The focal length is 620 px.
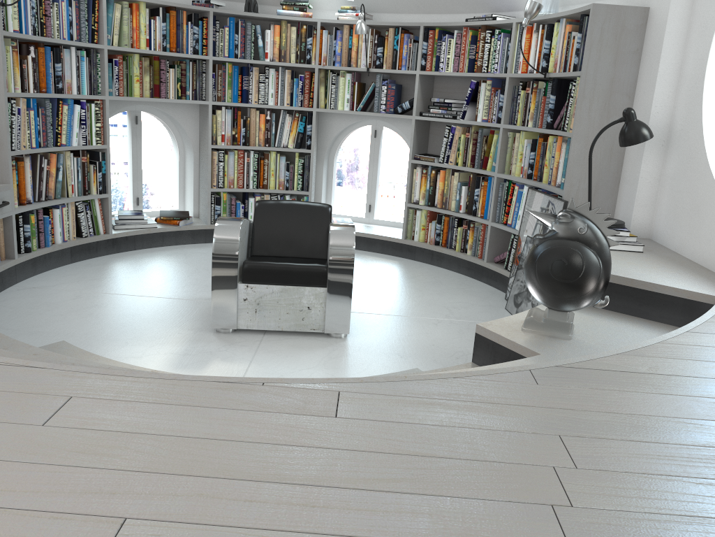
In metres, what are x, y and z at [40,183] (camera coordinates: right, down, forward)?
(-2.30, -0.48, 4.48)

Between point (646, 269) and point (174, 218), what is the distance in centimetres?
398

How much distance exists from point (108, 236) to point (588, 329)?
155 inches

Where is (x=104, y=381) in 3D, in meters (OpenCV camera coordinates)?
(-0.62, 0.32, 1.52)

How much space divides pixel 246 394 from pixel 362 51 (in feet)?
14.9

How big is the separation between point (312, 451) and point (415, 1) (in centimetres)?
493

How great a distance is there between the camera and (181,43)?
5.23 m

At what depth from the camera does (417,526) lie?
1083 millimetres

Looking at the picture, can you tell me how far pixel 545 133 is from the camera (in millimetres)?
4529

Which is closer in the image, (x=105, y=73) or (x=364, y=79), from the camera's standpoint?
(x=105, y=73)

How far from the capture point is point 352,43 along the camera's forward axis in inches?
217

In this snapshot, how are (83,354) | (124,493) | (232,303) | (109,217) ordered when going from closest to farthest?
(124,493) → (83,354) → (232,303) → (109,217)

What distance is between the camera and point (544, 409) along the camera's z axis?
154 centimetres

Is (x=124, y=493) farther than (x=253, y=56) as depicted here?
No

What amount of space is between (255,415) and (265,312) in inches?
88.7

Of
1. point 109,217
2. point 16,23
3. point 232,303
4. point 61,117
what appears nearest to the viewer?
point 232,303

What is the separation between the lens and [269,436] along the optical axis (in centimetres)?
133

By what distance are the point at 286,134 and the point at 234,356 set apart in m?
2.89

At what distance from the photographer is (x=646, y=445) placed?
140cm

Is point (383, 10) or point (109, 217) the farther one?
point (383, 10)

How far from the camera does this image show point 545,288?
2.43 meters

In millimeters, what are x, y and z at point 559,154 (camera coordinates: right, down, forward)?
(1393, -654, 4266)

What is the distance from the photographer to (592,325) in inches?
106
